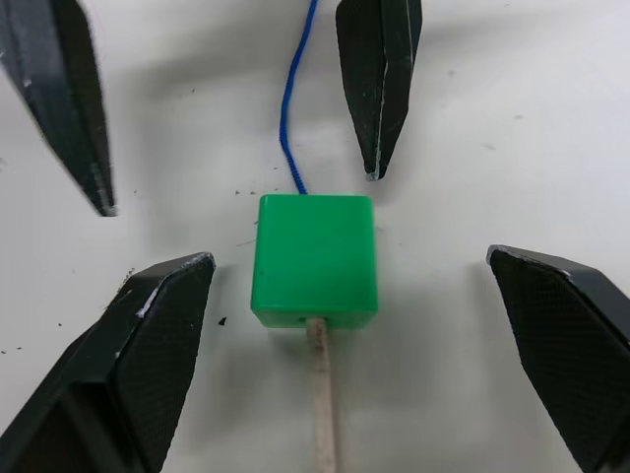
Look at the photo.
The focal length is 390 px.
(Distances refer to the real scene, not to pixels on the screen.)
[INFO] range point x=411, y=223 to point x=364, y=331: 4 cm.
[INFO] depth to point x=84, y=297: 11 cm.
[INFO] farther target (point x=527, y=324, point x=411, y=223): Point x=411, y=223.
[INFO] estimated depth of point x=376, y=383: 10 cm.
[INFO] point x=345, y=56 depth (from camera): 11 cm.
